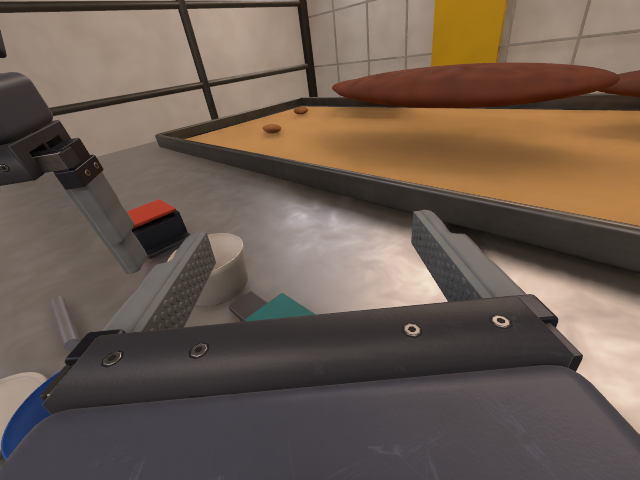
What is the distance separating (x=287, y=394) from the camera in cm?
5.8

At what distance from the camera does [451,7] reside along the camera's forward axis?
2.19 meters

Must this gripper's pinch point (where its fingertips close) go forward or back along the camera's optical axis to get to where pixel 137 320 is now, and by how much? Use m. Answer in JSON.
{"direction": "back", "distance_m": 0.063}

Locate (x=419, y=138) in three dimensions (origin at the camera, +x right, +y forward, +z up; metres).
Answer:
(0.286, 0.851, 0.291)

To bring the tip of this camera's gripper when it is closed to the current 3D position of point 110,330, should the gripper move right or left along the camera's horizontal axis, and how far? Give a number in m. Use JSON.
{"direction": "left", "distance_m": 0.061}

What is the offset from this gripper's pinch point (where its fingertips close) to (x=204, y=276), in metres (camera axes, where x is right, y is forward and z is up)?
(-0.054, -0.013, -0.020)

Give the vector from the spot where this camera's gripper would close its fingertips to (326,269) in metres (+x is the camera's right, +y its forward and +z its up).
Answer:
(0.014, 0.258, -0.043)

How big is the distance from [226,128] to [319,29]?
2535 mm

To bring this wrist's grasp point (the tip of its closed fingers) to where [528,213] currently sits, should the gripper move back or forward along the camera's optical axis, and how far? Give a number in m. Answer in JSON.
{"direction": "forward", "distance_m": 0.226}

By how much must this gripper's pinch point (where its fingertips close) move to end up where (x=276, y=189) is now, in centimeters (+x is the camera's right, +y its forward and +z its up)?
(-9.9, 54.2, 11.9)

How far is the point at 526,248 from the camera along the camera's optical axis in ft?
1.33

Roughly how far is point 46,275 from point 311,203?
48.1cm

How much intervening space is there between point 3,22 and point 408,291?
2.89 m

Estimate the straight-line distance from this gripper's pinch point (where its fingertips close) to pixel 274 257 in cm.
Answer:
30.8

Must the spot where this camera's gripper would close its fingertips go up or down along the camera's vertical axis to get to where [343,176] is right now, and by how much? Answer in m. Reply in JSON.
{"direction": "up", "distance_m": 0.126}

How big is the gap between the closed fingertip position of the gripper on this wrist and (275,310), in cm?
17.6

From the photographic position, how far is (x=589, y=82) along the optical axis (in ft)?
1.79

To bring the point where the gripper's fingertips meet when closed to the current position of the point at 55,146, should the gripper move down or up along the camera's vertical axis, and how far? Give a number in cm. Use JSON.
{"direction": "up", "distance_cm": 5.3}

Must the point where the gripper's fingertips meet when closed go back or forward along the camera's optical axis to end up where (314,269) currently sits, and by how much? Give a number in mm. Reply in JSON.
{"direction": "forward", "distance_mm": 261}

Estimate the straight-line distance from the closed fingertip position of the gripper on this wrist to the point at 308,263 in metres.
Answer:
0.28
